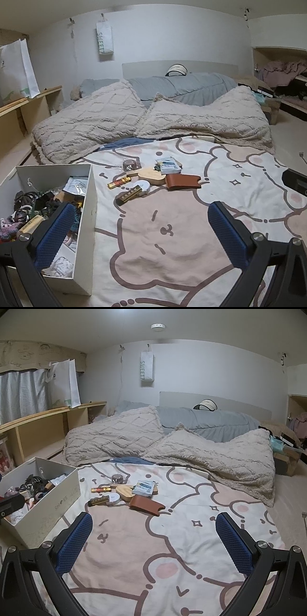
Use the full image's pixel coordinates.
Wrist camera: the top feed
The distance between the lens and the tape roll at (130, 163) is 21.8 inches.
In the real scene, the blue packet at (168, 164) and the tape roll at (130, 163) are separated by 5.1 inches, point to point.
The distance between the camera and the grey duvet at (183, 88) comes out to 40.5 inches.
The picture puts the brown leather wallet at (183, 181) at a depth of 18.3 inches.
The picture puts the white round case at (143, 187) at a depth of 18.5 inches.
Between the white shoe box at (85, 212) and the blue packet at (168, 164), the more distant from the lens is the blue packet.
